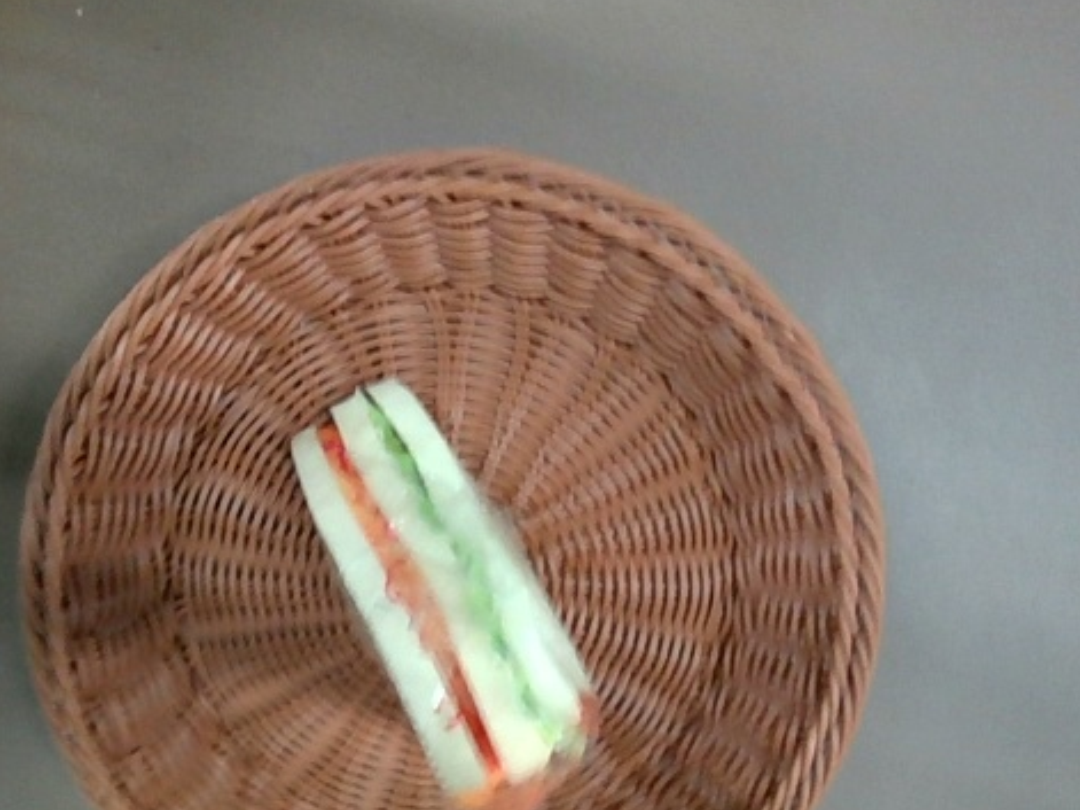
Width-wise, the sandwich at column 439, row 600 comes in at 50 mm.
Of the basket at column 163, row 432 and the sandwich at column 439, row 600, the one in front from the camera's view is the sandwich.
